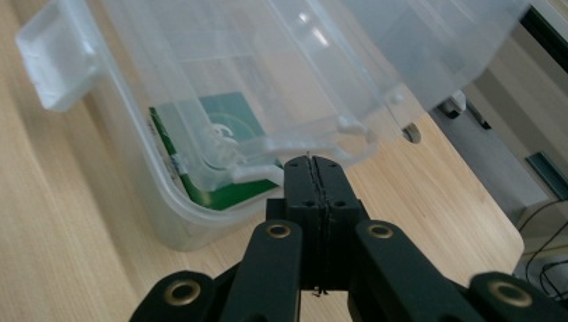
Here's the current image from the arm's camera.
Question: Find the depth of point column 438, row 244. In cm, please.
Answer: 38.5 cm

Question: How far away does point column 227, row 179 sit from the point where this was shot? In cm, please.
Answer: 17.6 cm

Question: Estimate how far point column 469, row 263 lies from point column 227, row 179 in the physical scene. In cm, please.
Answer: 37.0 cm

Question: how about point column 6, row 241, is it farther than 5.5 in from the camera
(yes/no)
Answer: Yes

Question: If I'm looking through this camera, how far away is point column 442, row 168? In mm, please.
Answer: 469 mm

